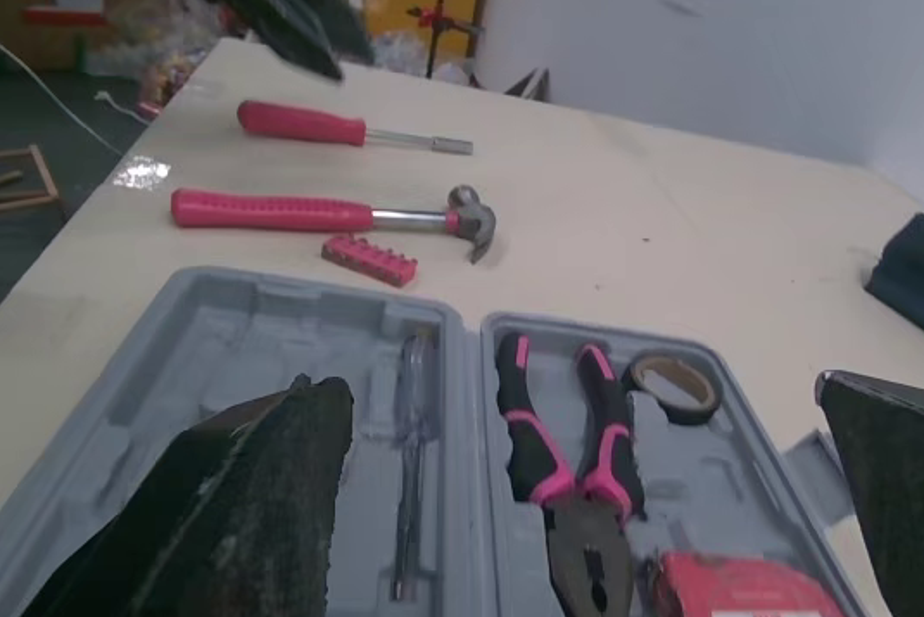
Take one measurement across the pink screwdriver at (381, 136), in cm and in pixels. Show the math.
True size ≈ 17.3 cm
Edge pixels: (236, 114), (472, 151)
Size in pixels = √((472 − 236)² + (151 − 114)²) = 239 px
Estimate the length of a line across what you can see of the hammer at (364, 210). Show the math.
True size ≈ 16.9 cm
Edge pixels: (179, 189), (494, 226)
Size in pixels = √((494 − 179)² + (226 − 189)²) = 317 px
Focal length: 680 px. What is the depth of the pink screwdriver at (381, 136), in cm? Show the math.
Distance = focal length × true size / size in pixels = 680 × 17.3 / 239 = 49.2 cm
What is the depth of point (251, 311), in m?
0.286
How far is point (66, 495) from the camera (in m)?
0.188
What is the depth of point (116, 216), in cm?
33.8
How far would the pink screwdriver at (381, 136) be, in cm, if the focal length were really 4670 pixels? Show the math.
Distance = focal length × true size / size in pixels = 4670 × 17.3 / 239 = 338.0 cm
